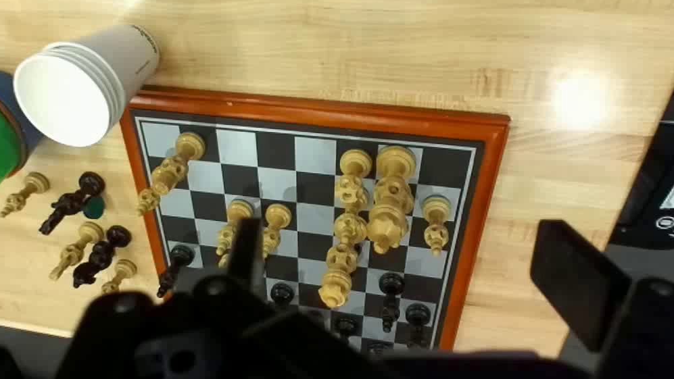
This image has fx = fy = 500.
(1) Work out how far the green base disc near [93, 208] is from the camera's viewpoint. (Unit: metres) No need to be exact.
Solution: About 0.57 metres
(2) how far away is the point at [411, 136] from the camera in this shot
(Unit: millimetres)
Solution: About 448 millimetres
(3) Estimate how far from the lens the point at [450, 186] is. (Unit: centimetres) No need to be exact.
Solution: About 47 centimetres
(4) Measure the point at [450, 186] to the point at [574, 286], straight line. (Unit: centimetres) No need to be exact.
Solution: About 33 centimetres
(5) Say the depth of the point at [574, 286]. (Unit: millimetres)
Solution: About 141 millimetres
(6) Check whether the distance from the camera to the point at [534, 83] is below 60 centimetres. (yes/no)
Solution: Yes
